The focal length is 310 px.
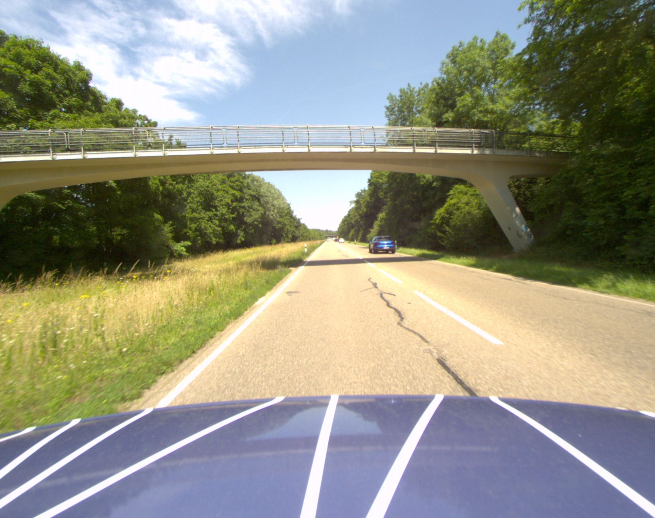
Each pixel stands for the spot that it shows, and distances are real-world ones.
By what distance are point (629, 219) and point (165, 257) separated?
36.1 metres

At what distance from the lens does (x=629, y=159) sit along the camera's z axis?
11.1 meters

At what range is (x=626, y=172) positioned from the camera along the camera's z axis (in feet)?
35.6

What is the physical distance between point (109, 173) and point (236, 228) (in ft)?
114

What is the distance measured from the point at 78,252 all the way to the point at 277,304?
2552 centimetres

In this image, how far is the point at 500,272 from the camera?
40.0 feet

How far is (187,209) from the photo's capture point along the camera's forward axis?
38214 mm

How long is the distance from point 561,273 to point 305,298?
30.8ft

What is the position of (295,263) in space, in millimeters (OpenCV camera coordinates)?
(-1993, 231, 19716)

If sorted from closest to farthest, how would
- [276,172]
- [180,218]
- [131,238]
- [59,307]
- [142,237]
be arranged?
[59,307] < [276,172] < [131,238] < [142,237] < [180,218]

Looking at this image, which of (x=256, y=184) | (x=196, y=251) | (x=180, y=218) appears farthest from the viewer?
(x=256, y=184)

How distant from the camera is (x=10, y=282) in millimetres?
17240

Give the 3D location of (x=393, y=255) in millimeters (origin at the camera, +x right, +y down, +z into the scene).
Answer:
(5674, -355, 26431)

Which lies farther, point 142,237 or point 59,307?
point 142,237

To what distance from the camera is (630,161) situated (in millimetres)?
11098

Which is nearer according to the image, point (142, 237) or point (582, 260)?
point (582, 260)

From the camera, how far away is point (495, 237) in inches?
830

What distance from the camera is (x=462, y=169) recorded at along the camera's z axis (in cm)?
1690

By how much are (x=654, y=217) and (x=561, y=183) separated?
436 cm

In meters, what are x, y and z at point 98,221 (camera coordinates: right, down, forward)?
(-15.12, -2.49, 20.78)

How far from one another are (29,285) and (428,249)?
2862cm

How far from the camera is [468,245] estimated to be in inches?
891
